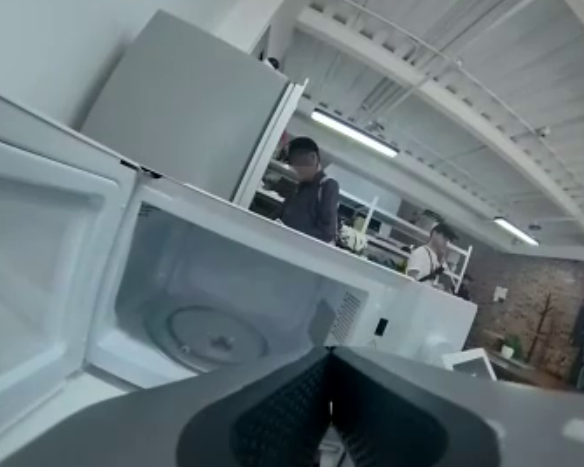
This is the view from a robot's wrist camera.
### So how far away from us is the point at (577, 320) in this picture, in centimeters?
206.5 cm

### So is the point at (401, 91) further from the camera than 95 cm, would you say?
yes

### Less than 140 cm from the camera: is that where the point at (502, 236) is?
no

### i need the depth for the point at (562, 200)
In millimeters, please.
2127 mm

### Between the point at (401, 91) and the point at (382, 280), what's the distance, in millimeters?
2568 mm

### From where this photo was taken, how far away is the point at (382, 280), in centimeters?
28.9 cm

